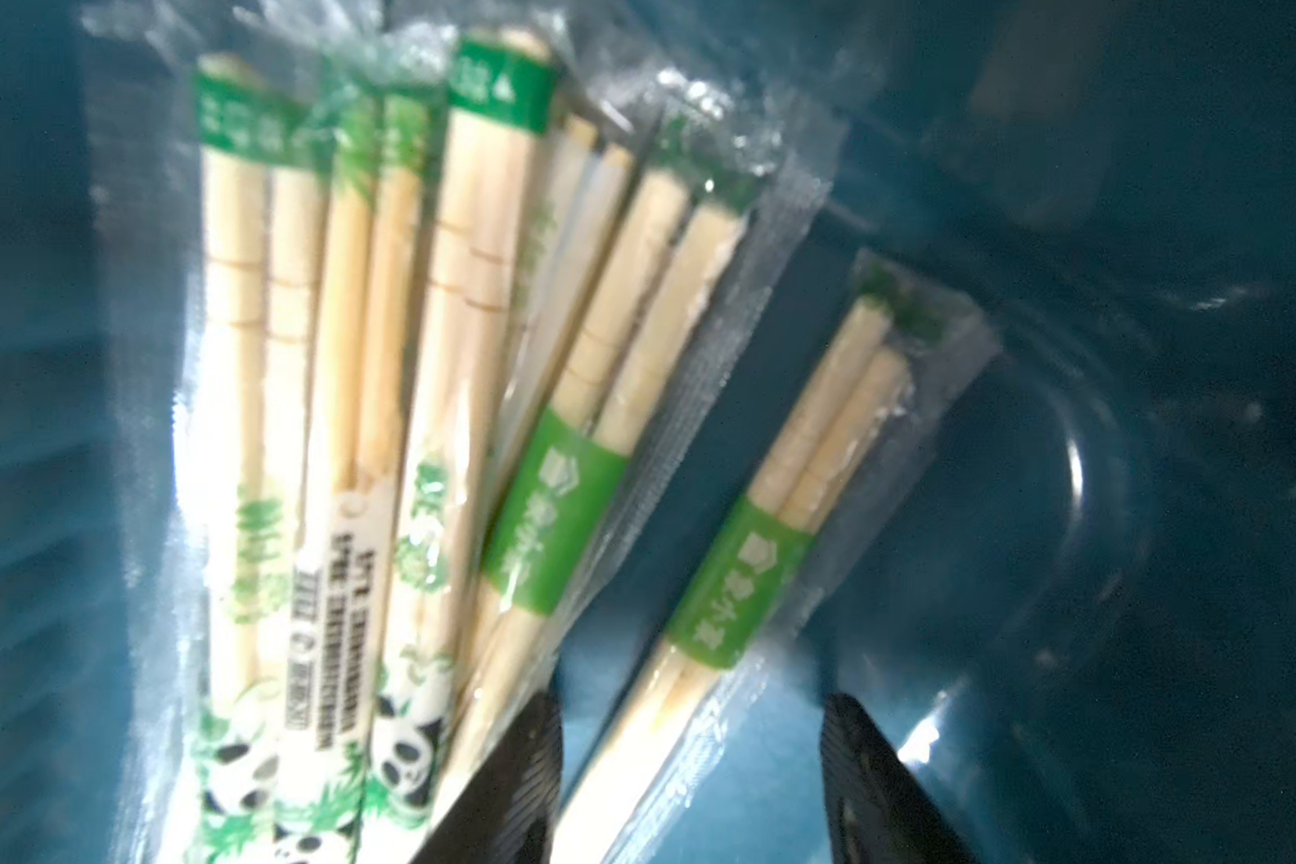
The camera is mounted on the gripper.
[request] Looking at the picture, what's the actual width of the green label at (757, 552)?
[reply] 12 millimeters
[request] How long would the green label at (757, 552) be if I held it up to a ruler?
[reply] 25 millimeters
